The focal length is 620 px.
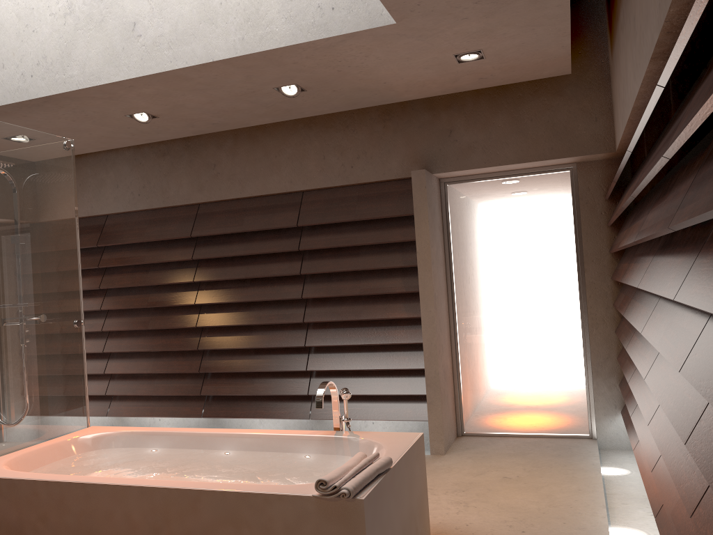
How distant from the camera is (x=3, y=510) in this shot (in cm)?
268

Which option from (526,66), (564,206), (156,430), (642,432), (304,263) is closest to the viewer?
(642,432)

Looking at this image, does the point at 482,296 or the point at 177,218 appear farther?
the point at 177,218

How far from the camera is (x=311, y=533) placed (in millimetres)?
2195

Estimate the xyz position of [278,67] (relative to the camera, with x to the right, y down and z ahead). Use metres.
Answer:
(-0.45, -1.15, 3.55)

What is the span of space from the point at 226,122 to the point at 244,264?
45.4 inches

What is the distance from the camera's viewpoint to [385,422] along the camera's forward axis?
189 inches

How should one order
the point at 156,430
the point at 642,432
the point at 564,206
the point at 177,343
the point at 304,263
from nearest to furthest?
1. the point at 642,432
2. the point at 156,430
3. the point at 564,206
4. the point at 304,263
5. the point at 177,343

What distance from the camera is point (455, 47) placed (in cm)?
341

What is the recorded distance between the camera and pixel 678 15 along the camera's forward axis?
1.90m

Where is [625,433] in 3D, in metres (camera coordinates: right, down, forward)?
(1.90, 1.18, 4.37)

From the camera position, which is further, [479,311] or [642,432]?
[479,311]

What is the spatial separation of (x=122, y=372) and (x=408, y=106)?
10.9 feet

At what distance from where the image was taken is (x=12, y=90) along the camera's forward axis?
3860 mm

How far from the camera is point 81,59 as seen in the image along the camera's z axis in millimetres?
3680

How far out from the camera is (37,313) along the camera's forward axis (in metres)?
3.34

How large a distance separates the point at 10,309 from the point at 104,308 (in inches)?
91.8

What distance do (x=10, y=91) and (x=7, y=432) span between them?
211 cm

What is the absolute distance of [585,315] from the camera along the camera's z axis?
176 inches

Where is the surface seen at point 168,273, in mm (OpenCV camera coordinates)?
(-1618, 51, 5305)

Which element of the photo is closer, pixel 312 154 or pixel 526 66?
pixel 526 66

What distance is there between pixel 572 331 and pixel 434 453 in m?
1.34

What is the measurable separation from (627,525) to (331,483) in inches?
71.7
